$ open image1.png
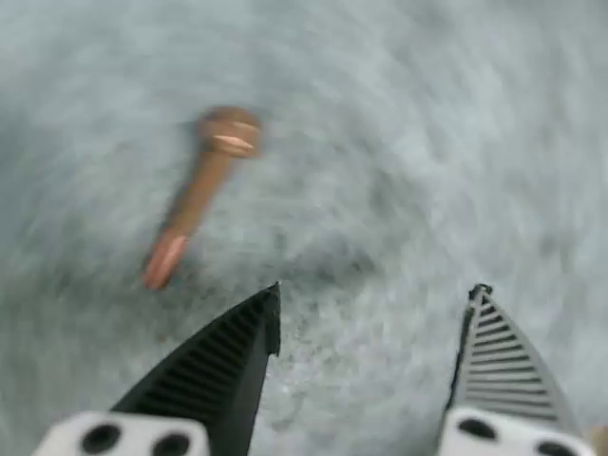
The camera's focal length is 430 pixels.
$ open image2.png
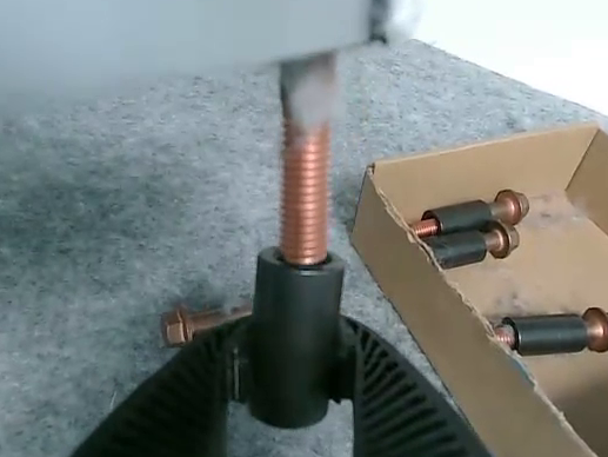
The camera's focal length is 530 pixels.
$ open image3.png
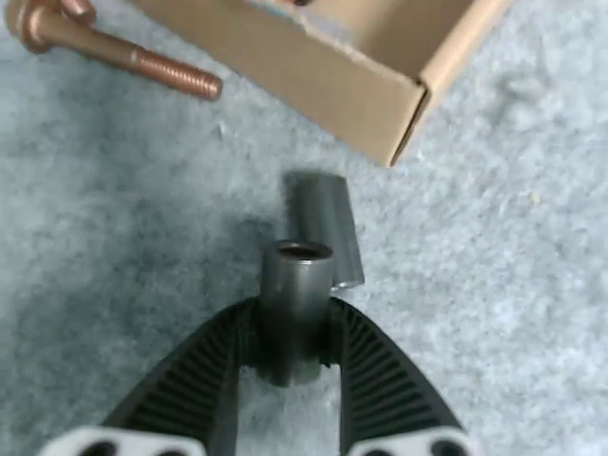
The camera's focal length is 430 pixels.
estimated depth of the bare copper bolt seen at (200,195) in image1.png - 5.8 inches.
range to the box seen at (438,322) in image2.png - 8.6 inches.
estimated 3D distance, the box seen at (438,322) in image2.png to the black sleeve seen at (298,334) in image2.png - 4.9 inches.
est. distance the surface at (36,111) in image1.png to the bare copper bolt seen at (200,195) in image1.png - 2.5 inches.
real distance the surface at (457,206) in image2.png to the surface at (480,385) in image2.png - 4.7 inches.
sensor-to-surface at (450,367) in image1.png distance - 6.5 inches.
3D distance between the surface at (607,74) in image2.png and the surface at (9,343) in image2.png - 17.6 inches.
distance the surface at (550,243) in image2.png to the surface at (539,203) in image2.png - 1.4 inches.
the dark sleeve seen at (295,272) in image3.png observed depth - 4.2 inches.
